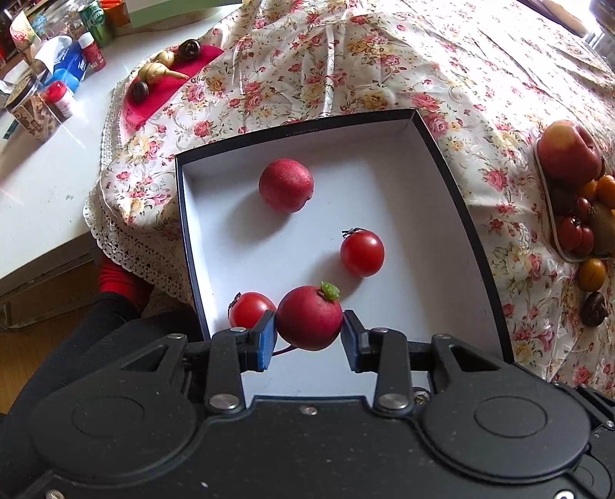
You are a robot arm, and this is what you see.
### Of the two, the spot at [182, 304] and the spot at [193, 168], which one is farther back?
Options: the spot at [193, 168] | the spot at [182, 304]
the spot at [182, 304]

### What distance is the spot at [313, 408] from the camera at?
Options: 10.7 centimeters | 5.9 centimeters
5.9 centimeters

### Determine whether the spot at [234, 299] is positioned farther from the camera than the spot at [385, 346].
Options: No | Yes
Yes

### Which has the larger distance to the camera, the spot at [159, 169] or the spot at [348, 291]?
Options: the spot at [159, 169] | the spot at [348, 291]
the spot at [159, 169]

